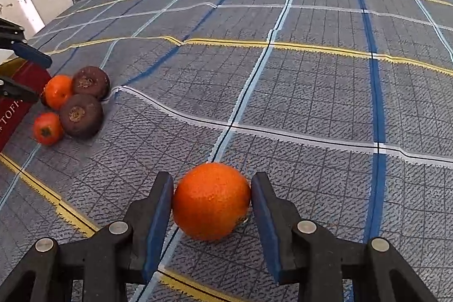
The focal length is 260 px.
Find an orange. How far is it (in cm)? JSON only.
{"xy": [212, 195], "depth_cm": 10.1}
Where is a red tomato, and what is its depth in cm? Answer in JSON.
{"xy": [48, 130], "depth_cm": 20.1}
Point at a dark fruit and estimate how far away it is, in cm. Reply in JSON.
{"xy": [80, 115], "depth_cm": 20.2}
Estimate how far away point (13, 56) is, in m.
0.512
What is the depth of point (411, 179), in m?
0.115
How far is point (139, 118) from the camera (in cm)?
18.5
